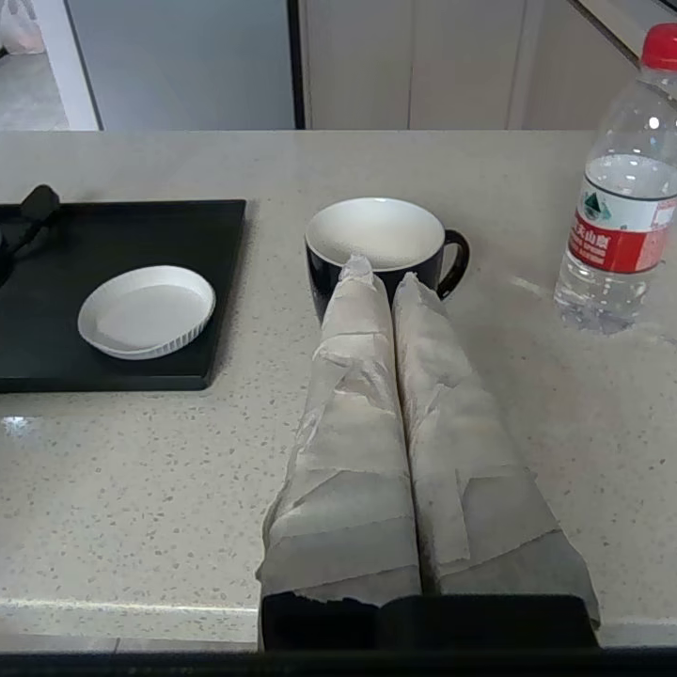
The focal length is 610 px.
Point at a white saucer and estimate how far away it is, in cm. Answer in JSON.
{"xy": [144, 313], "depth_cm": 47.4}
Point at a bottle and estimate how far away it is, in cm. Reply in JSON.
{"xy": [646, 144], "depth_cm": 36.6}
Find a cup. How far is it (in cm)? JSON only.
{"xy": [383, 228], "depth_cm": 45.3}
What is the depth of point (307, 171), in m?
0.639
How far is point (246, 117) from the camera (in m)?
1.717
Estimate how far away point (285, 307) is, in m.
0.482
